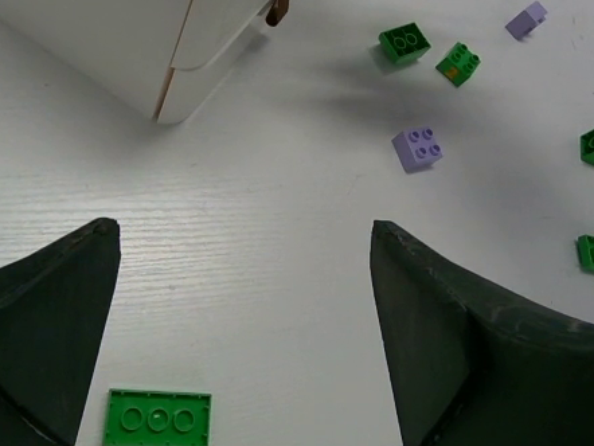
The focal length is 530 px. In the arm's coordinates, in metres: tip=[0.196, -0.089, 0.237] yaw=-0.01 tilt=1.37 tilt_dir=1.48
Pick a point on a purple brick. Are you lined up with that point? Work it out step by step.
Purple brick: pixel (415, 145)
Going straight down, the gripper lands at: (127, 346)
Gap right in the image ≈ 0.225 m
Gap up in the image ≈ 0.181 m
Image right, in the arm's axes = (cos(yaw), sin(yaw)) = (cos(-0.01), sin(-0.01)) = (1.000, -0.010)
Image up, in the arm's axes = (-sin(yaw), cos(yaw)) = (0.010, 1.000)
Move = gap right × image right + gap up × image up = 0.225 × (1.000, -0.010) + 0.181 × (0.010, 1.000) = (0.227, 0.179) m
Target = tip + move = (0.196, -0.089) + (0.227, 0.179) = (0.423, 0.090) m
Length of the move = √(0.227² + 0.179²) = 0.289 m
Lined up (within 0.02 m)? 0.289 ≥ 0.02, so no
